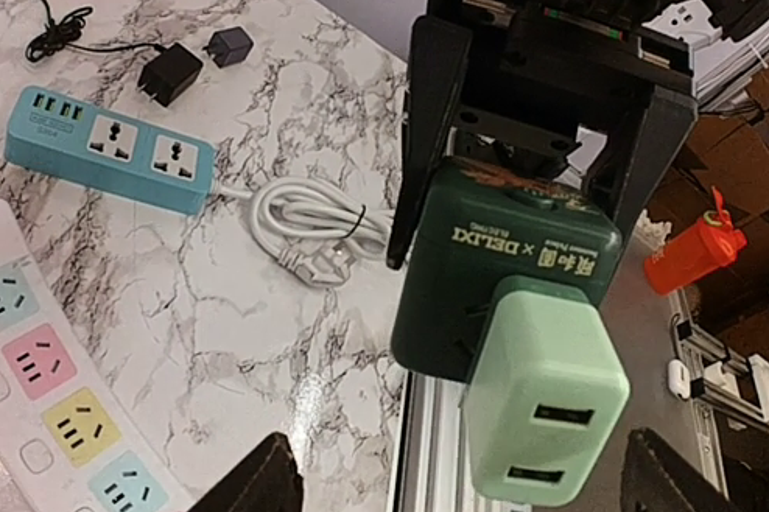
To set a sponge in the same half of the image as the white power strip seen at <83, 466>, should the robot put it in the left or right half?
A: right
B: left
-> B
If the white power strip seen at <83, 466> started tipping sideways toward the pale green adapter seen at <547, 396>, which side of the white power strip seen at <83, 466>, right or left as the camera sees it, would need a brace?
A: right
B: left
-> A
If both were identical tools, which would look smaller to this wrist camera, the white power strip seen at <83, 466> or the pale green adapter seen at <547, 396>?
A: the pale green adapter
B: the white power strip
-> B
